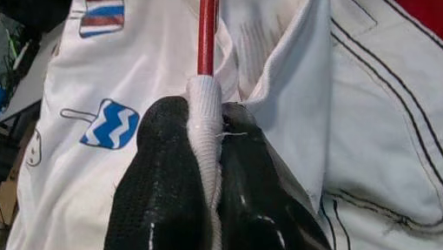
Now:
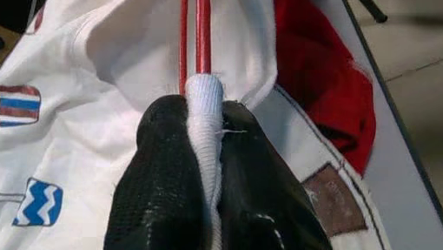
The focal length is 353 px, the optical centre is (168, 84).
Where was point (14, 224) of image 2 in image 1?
[82, 142]
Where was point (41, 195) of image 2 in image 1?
[114, 117]
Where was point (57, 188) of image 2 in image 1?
[134, 113]
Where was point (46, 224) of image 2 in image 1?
[115, 147]
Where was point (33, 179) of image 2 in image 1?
[109, 100]
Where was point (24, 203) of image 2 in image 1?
[95, 123]
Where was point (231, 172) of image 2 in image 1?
on the gripper
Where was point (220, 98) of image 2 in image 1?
on the gripper
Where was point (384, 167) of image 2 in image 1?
out of view
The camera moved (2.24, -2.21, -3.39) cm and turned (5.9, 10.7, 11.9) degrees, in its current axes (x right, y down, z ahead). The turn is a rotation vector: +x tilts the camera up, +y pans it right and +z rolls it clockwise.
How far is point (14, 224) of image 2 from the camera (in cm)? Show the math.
Match in image 1: (82, 142)
Lens distortion: small
Corrected for the turn = (82, 142) rotated by (-5.9, -10.7, -11.9) degrees = (25, 210)
Parallax in y = 210 − 224 = -14 px
Pixels from centre = 210 − 84 = 126 px
Depth = (focal length × move down − pixels from centre × move ahead) ÷ parallax = (353 × (-2.21) − 126 × (-3.39)) ÷ (-14) = (-780.13 − (-427.14)) ÷ (-14) = -352.99 ÷ (-14) = 25.2 cm
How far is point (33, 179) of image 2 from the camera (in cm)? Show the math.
Match in image 1: (109, 100)
Lens distortion: small
Corrected for the turn = (109, 100) rotated by (-5.9, -10.7, -11.9) degrees = (46, 158)
Parallax in y = 158 − 179 = -21 px
Pixels from centre = 158 − 84 = 74 px
Depth = (focal length × move down − pixels from centre × move ahead) ÷ parallax = (353 × (-2.21) − 74 × (-3.39)) ÷ (-21) = (-780.13 − (-250.86)) ÷ (-21) = -529.27 ÷ (-21) = 25.2 cm
